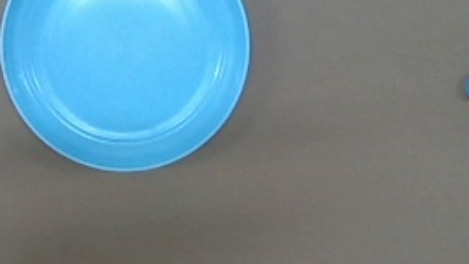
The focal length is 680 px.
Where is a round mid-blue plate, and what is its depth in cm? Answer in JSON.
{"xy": [123, 29], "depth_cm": 55.2}
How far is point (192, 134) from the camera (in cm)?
56.4
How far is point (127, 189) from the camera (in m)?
0.588
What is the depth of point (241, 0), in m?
0.558
